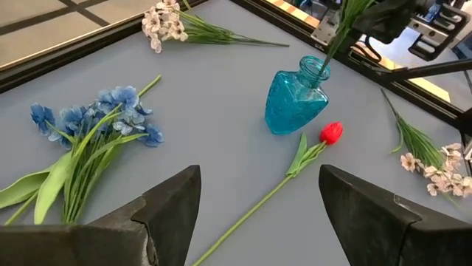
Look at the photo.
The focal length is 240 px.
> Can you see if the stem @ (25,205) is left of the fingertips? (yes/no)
Yes
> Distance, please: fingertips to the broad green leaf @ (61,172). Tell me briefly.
Estimated at 0.246m.
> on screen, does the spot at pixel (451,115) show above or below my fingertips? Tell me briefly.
The spot at pixel (451,115) appears above the fingertips in the photo.
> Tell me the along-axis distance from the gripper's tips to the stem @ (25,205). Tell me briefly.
Estimated 0.102m.
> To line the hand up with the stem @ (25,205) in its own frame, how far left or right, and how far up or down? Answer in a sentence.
It's 0.225m to the left and 0.092m down.
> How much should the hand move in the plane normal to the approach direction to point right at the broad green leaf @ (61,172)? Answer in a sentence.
Go 0.200m to the left and 0.068m down.
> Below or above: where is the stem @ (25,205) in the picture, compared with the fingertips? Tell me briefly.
In the picture, the stem @ (25,205) is below the fingertips.
